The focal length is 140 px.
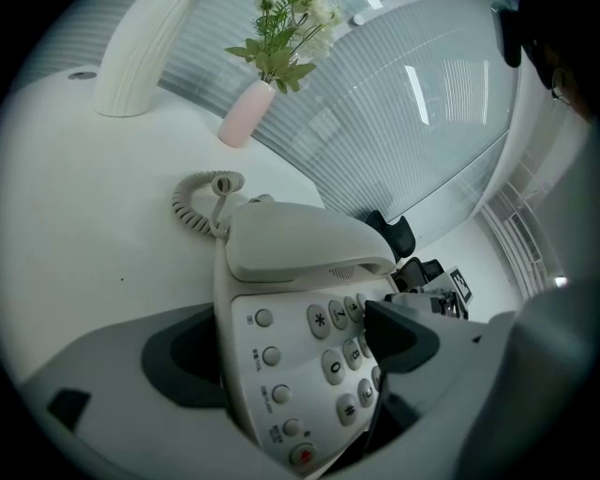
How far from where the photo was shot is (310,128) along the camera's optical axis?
0.36 meters

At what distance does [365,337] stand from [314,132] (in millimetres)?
499

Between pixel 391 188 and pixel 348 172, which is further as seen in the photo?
pixel 391 188

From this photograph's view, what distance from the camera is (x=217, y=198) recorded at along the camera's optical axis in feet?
0.49

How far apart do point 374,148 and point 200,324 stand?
66.1 cm

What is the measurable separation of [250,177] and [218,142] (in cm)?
9.1

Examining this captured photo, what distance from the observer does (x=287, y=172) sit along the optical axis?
13.37 inches

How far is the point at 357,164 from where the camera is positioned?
0.51 m

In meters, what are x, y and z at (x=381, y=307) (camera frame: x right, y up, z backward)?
(0.064, -0.054, -0.097)

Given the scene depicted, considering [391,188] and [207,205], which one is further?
[391,188]

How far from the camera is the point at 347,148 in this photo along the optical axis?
17.52 inches

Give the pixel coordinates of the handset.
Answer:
(301,247)

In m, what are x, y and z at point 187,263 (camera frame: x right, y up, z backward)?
(-0.090, -0.020, -0.095)

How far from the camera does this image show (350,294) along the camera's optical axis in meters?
0.12

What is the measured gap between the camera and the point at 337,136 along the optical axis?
40.1 cm

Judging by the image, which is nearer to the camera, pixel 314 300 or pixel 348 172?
pixel 314 300

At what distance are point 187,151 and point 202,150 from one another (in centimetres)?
2.5

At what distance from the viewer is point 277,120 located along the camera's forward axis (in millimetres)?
321
